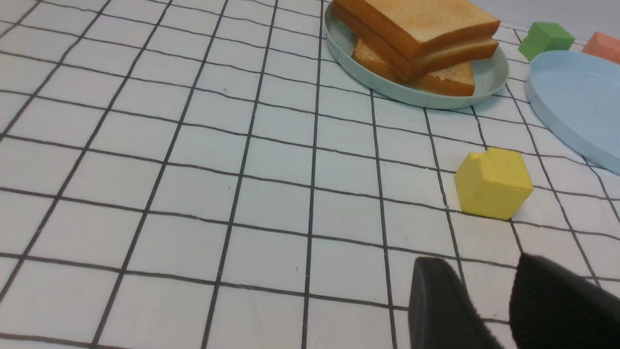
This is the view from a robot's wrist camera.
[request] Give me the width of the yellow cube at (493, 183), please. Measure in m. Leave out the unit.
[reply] 0.054
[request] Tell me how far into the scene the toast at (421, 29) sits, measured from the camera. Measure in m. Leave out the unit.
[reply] 0.359
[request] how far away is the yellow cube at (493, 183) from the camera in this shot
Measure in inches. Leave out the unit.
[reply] 11.1
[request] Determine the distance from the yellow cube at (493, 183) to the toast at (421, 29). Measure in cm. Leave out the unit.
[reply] 15.0
